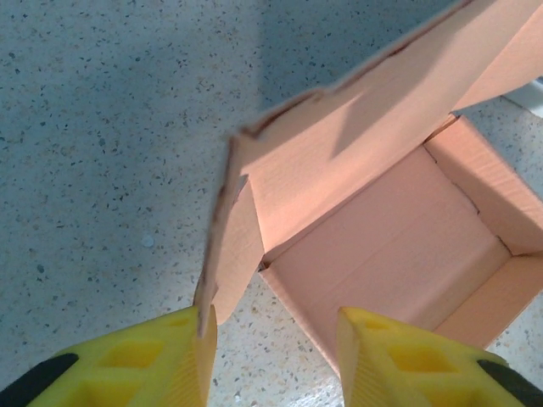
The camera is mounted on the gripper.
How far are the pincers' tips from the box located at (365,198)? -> 15.0 cm, roughly.
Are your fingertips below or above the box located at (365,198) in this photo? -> The fingertips appear below the box located at (365,198) in the photo.
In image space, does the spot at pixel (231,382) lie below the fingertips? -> Yes.
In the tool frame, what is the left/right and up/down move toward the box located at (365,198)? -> It's 6.0 cm to the right and 2.7 cm down in the gripper's frame.
